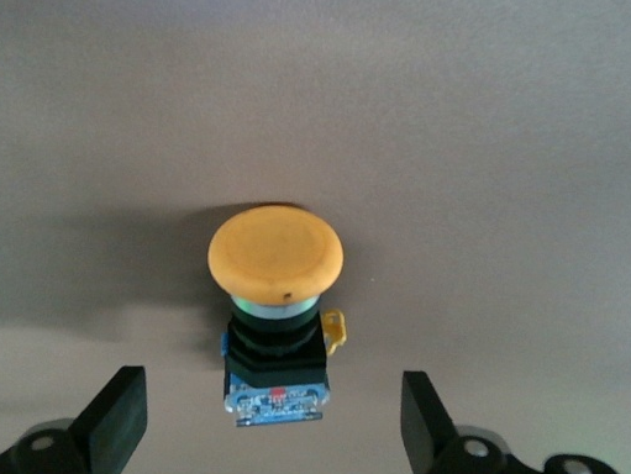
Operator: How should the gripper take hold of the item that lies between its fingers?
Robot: It should close gently on opposite sides of the dark body, avoiding pressure on the movable top and the small protruding lever.
Operator: How far from the camera would you say the button at column 275, row 290 is? Answer in metres.
Robot: 0.128
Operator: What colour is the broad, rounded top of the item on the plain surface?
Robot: The rounded top is yellow-orange.
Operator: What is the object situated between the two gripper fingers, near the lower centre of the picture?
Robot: It is a mushroom-head push button with a contact block attached at its base.
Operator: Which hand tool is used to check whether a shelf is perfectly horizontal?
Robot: A spirit level
Operator: Measure how far pixel column 1, row 349 and the button at column 275, row 290 are from each other. Answer in metres.
Robot: 0.116
